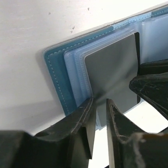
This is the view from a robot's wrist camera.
- left or right of the gripper, the card @ column 113, row 72?
- right
- What's the approach distance from the fingertips to the card @ column 113, row 72? Give it in centimeters. A rough figure will do.
- approx. 2 centimeters
- Is the wallet @ column 56, row 76 located on the left relative to the gripper in this image? (Y/N)
- Y
- How much distance separates the camera from the wallet @ column 56, row 76? Give it in centimeters. A rough figure will do.
- approx. 13 centimeters
